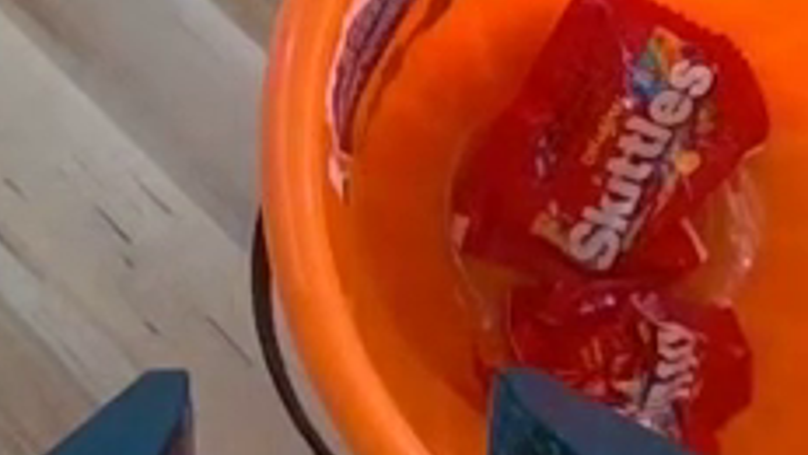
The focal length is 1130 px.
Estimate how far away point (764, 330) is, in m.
0.29
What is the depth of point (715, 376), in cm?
27.7
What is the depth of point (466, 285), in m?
0.30
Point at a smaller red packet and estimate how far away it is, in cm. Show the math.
Position in the image: (641, 344)
Opposite edges: (532, 287), (746, 398)
Span in the image = √((746 - 532)² + (398 - 287)²) = 241 px
True span ≈ 5.8 cm
Depth = focal length · true span / span in the image = 1130 · 5.8 / 241 = 27.2 cm
